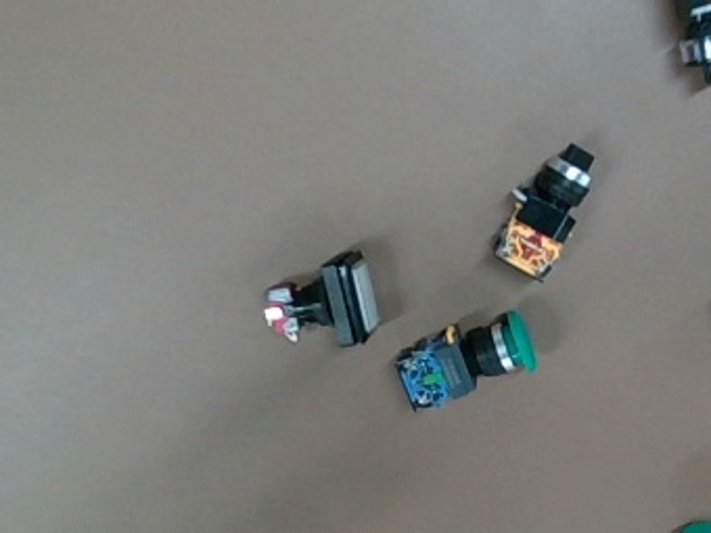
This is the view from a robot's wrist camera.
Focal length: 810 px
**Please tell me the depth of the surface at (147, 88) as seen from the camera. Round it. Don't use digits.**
nineteen inches

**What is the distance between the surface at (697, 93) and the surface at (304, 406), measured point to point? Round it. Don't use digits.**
twelve inches

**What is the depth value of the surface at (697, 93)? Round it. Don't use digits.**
eighteen inches

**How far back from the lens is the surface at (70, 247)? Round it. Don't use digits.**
twenty inches

